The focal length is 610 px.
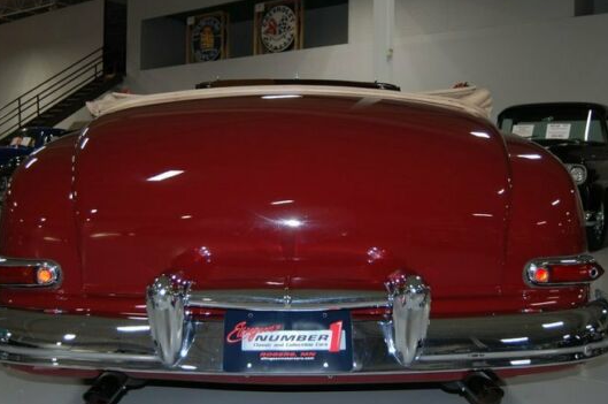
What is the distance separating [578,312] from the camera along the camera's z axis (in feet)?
5.30

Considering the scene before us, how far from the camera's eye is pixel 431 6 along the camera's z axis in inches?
449

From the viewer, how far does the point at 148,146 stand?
169cm

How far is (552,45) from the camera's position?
10.1 m

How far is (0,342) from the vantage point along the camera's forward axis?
1520mm

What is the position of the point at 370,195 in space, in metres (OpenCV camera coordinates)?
(0.17, -0.02, 1.59)

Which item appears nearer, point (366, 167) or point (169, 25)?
point (366, 167)

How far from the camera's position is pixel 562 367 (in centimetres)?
163

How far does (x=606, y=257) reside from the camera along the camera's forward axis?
566 centimetres

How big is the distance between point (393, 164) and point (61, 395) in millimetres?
1482

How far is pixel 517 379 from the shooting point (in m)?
2.31

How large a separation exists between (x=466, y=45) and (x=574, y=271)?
10.1m

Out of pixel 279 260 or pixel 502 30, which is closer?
pixel 279 260

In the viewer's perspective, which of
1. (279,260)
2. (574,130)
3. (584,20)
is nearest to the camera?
(279,260)

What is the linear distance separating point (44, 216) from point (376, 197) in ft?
2.92

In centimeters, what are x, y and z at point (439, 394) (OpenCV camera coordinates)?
(49, 70, 223)

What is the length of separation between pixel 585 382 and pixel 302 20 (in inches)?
485

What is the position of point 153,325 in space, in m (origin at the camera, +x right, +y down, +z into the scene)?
(-0.36, 0.30, 1.46)

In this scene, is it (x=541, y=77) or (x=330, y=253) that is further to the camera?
(x=541, y=77)

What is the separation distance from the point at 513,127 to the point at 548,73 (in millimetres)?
4415

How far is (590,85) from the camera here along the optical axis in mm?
9813

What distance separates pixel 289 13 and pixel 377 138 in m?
12.8

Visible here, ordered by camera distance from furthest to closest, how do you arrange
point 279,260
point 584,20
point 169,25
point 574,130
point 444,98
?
point 169,25 > point 584,20 > point 574,130 > point 444,98 > point 279,260
